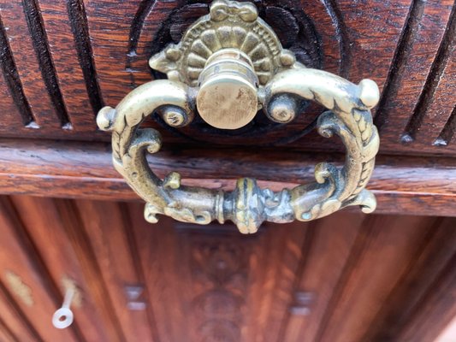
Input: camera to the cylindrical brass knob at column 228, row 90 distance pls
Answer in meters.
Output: 0.218 meters
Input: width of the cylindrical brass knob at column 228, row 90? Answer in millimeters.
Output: 18 millimeters
